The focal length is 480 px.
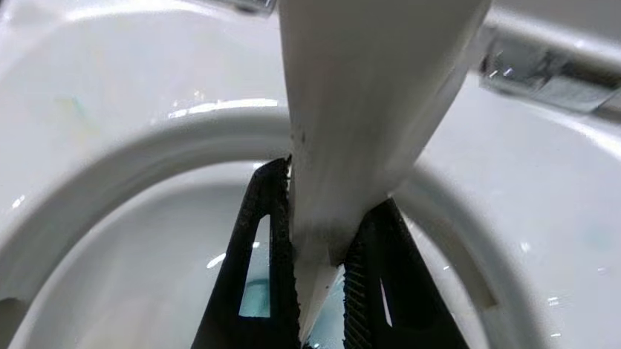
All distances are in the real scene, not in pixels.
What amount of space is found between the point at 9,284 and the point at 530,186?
0.276m

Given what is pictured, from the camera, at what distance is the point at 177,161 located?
27.6 centimetres

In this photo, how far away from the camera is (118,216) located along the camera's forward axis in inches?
11.31

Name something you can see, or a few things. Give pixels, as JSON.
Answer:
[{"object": "handle", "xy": [376, 82]}]

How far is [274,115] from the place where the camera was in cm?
25.4

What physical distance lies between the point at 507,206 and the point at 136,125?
0.634 feet

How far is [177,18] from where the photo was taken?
10.23 inches

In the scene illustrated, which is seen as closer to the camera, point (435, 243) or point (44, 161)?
point (44, 161)

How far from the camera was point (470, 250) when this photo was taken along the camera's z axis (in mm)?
260

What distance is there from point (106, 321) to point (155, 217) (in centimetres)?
8.4

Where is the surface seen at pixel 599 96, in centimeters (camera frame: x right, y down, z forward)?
(14.3, -3.8, 25.2)

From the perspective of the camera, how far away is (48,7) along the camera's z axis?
0.833ft

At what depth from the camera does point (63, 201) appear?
23.8 centimetres

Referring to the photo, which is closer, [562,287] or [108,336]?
[562,287]

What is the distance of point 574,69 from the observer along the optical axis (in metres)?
0.244

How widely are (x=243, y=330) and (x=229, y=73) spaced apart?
0.196 metres

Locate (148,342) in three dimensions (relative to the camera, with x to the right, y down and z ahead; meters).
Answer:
(-0.117, 0.121, 0.327)

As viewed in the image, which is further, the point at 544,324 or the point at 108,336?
the point at 108,336
